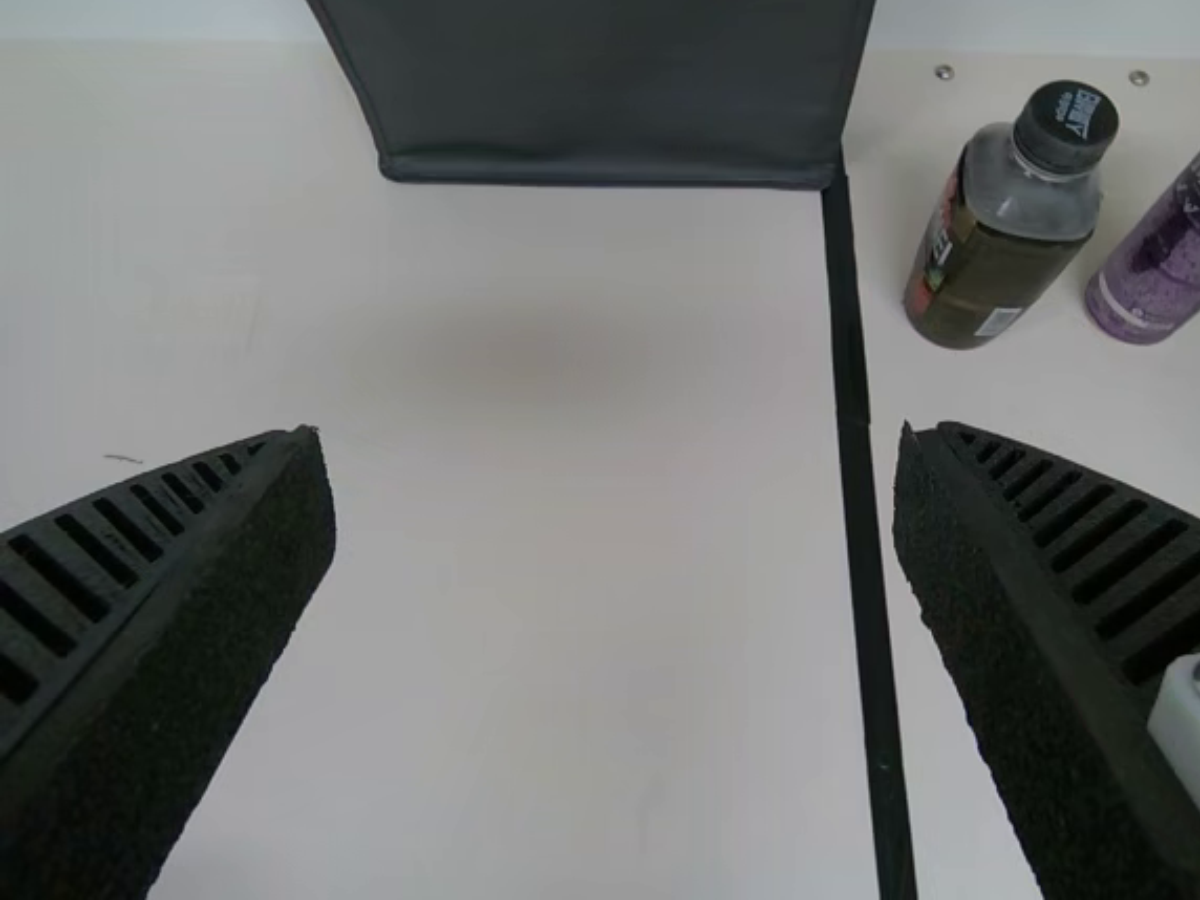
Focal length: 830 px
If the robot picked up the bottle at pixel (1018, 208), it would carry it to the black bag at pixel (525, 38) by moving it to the left in the frame.
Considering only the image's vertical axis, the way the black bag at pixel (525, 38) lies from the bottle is up.
